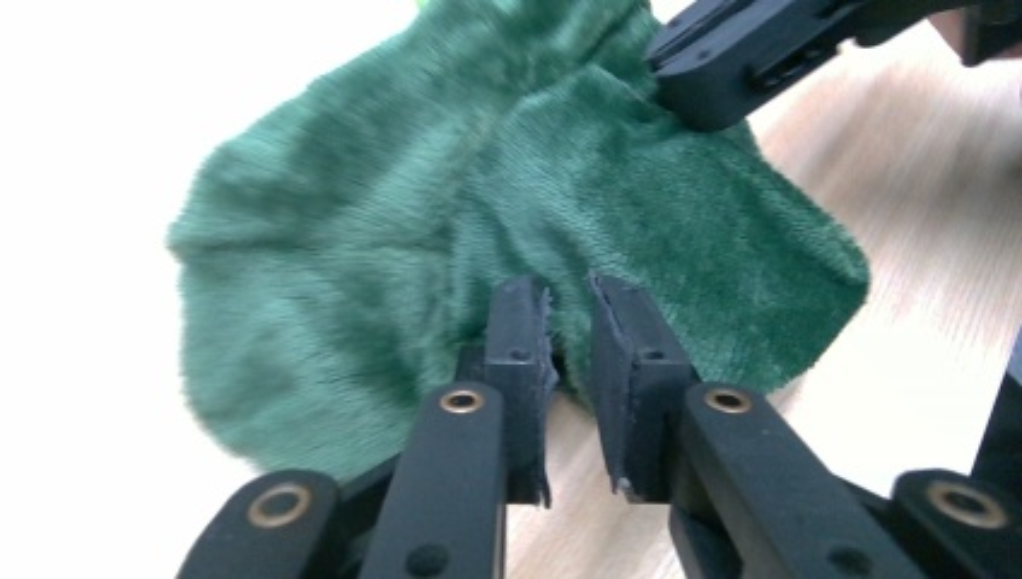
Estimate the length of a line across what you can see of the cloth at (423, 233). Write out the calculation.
Actual size ≈ 16.1 cm
Edge pixels: (179, 285), (764, 162)
Apparent size = √((764 − 179)² + (285 − 162)²) = 598 px
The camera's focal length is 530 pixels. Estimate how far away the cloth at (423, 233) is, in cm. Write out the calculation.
Distance from the camera = focal length × actual size ÷ apparent size = 530 × 16.1 ÷ 598 = 14.3 cm
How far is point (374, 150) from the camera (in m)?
0.149
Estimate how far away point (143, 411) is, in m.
0.152
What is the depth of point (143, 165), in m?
0.192
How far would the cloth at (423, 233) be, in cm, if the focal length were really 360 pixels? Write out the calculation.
Distance from the camera = focal length × actual size ÷ apparent size = 360 × 16.1 ÷ 598 = 9.7 cm
